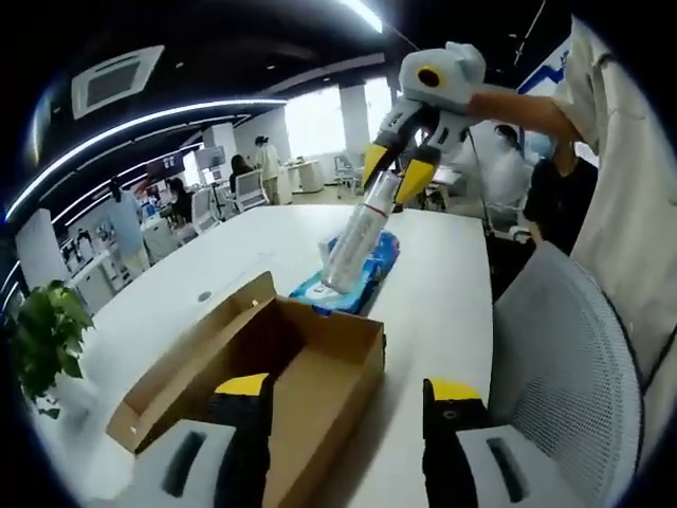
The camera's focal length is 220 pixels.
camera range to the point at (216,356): 208 millimetres
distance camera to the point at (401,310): 369 millimetres
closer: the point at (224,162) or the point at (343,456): The point at (343,456)
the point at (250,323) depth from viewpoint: 253 millimetres
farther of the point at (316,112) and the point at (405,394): The point at (316,112)
